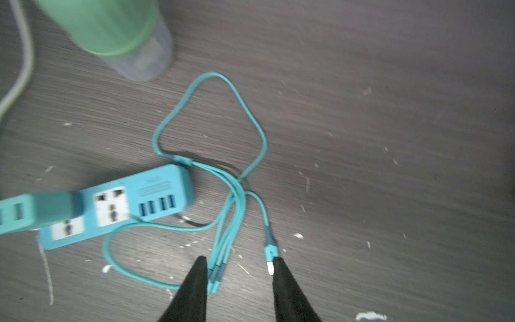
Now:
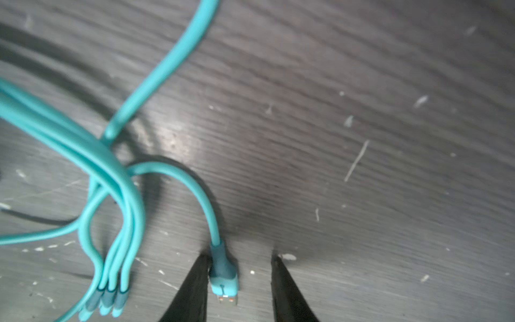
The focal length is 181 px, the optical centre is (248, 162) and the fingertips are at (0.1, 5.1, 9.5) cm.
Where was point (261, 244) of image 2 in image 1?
[285, 228]
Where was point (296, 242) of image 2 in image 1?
[299, 225]
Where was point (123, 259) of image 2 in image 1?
[229, 239]
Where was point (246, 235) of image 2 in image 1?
[278, 223]
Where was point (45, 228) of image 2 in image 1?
[198, 227]
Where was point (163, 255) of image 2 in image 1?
[243, 242]
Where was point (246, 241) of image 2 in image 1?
[279, 227]
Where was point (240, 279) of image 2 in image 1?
[279, 252]
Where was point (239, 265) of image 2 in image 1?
[277, 244]
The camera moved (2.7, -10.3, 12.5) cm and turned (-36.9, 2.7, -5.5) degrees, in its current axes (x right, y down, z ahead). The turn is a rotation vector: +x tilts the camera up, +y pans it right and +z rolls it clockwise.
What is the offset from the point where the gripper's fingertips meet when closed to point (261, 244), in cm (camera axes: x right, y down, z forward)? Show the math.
In image 1: (285, 228)
Lens distortion: small
Corrected for the turn = (285, 228) rotated by (36.9, -2.7, 5.5) degrees = (275, 110)
Parallax in y = 110 − 244 = -134 px
Pixels from centre = 110 − 162 = -52 px
Depth = (focal length × move down − pixels from centre × move ahead) ÷ parallax = (181 × (-10.3) − (-52) × 12.5) ÷ (-134) = (-1864.3 − (-650)) ÷ (-134) = -1214.3 ÷ (-134) = 9.1 cm
Right of the camera ≈ 0.7 cm
Down from the camera ≈ 3.8 cm
Offset = (right, down, depth) − fingertips = (0.7, 3.8, 9.1) − (0.1, 5.1, 9.5) = (0.6, -1.3, -0.4) cm
Between the fingers? maybe
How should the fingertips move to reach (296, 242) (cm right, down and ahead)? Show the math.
In image 1: (299, 225)
Lens distortion: small
Corrected for the turn = (299, 225) rotated by (36.9, -2.7, 5.5) degrees = (289, 109)
Parallax in y = 109 − 242 = -133 px
Pixels from centre = 109 − 162 = -53 px
Depth = (focal length × move down − pixels from centre × move ahead) ÷ parallax = (181 × (-10.3) − (-53) × 12.5) ÷ (-133) = (-1864.3 − (-662.5)) ÷ (-133) = -1201.8 ÷ (-133) = 9.0 cm
Right of the camera ≈ 2.4 cm
Down from the camera ≈ 3.7 cm
Offset = (right, down, depth) − fingertips = (2.4, 3.7, 9.0) − (0.1, 5.1, 9.5) = (2.3, -1.4, -0.5) cm
Between the fingers? maybe
